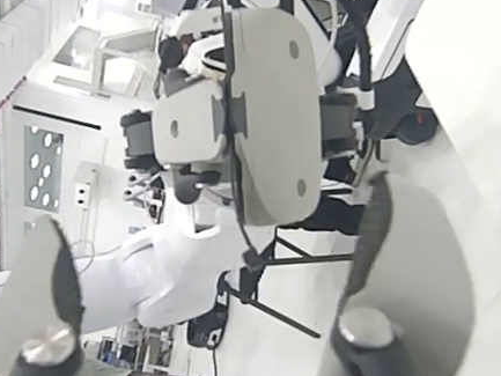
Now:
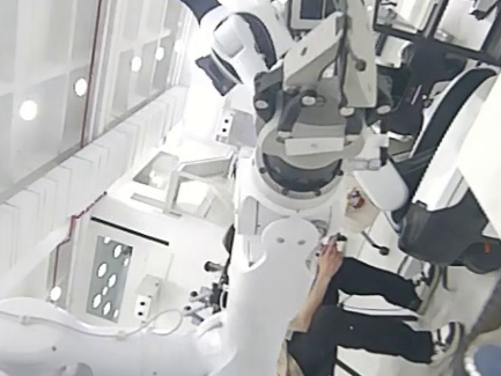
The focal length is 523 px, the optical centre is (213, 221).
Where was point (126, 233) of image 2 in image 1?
[54, 120]
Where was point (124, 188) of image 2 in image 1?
[44, 70]
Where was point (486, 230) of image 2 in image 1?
[419, 101]
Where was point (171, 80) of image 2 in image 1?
out of view
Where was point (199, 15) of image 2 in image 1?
out of view
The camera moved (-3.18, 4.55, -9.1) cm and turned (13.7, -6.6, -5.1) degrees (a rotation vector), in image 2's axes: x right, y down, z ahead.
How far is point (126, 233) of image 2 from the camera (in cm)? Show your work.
Same point in image 1: (54, 120)
Lens distortion: small
With the camera's turn undone = (54, 120) rotated by (-13.7, 6.6, 5.1) degrees = (124, 237)
Shift in y = 237 − 233 = 4 px, too small to triangulate
Depth ≈ 598.1 cm
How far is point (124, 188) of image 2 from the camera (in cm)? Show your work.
Same point in image 1: (44, 70)
Lens distortion: small
With the camera's turn undone = (44, 70) rotated by (-13.7, 6.6, 5.1) degrees = (122, 191)
Shift in y = 191 − 188 = 3 px, too small to triangulate
Depth ≈ 613.7 cm
